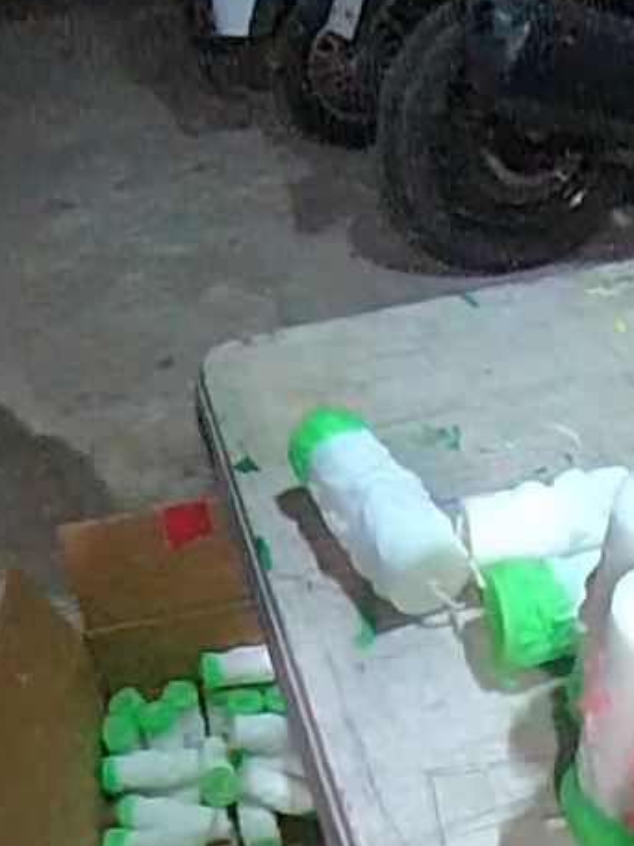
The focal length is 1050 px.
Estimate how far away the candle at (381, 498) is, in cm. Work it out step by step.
Opposite edges: (306, 412), (450, 607)
Physical size ≈ 10.3 cm
Apparent size = √((450 − 306)² + (607 − 412)²) = 242 px
Distance from the camera = focal length × physical size ÷ apparent size = 1050 × 10.3 ÷ 242 = 44.7 cm
